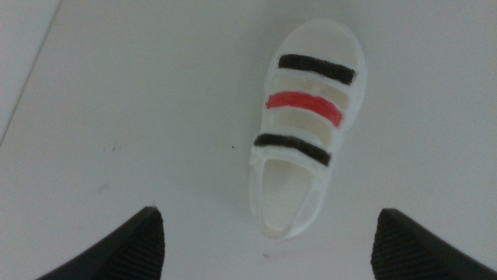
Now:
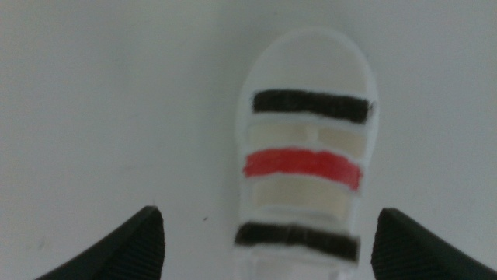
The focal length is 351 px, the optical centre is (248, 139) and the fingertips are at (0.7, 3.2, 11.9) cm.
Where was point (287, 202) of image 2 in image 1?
[290, 124]
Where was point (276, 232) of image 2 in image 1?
[280, 139]
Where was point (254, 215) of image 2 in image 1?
[269, 130]
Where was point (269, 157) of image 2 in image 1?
[283, 96]
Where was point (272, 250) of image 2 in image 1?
[276, 150]
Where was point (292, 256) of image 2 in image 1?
[288, 155]
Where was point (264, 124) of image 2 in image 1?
[284, 76]
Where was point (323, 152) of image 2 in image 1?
[319, 96]
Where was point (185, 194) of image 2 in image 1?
[221, 127]
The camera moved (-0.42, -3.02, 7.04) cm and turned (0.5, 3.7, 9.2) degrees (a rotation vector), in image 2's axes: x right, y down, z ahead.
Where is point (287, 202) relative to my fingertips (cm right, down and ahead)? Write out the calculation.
Same point in image 1: (290, 124)
Lens distortion: small
With the camera's turn undone = (290, 124) rotated by (-0.5, -3.7, -9.2) degrees = (265, 122)
Parallax in y = 122 − 202 = -80 px
Pixels from centre = 122 − 139 = -17 px
Depth = (focal length × move down − pixels from centre × move ahead) ÷ parallax = (351 × (-3.02) − (-17) × 7.04) ÷ (-80) = (-1060.02 − (-119.68)) ÷ (-80) = -940.34 ÷ (-80) = 11.8 cm
Right of the camera = (x − centre x) × depth ÷ focal length = (287 − 248) × 11.8 ÷ 351 = 1.3 cm
Down from the camera = (y − centre y) × depth ÷ focal length = (202 − 139) × 11.8 ÷ 351 = 2.1 cm
From the fingertips = (right, down, depth) − fingertips = (1.3, 2.1, 11.8) − (0.7, 3.2, 11.9) = (0.6, -1.1, -0.1) cm
If I closed now, would that point be between the fingertips? yes
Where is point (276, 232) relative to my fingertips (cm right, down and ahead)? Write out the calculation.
Same point in image 1: (280, 139)
Lens distortion: small
With the camera's turn undone = (280, 139) rotated by (-0.5, -3.7, -9.2) degrees = (257, 139)
Parallax in y = 139 − 232 = -93 px
Pixels from centre = 139 − 139 = 0 px
Depth = (focal length × move down − pixels from centre × move ahead) ÷ parallax = (351 × (-3.02) − 0 × 7.04) ÷ (-93) = (-1060.02 − 0) ÷ (-93) = -1060.02 ÷ (-93) = 11.4 cm
Right of the camera = (x − centre x) × depth ÷ focal length = (276 − 248) × 11.4 ÷ 351 = 0.9 cm
Down from the camera = (y − centre y) × depth ÷ focal length = (232 − 139) × 11.4 ÷ 351 = 3.0 cm
From the fingertips = (right, down, depth) − fingertips = (0.9, 3.0, 11.4) − (0.7, 3.2, 11.9) = (0.2, -0.2, -0.5) cm
If I closed now, would that point be between the fingertips? yes
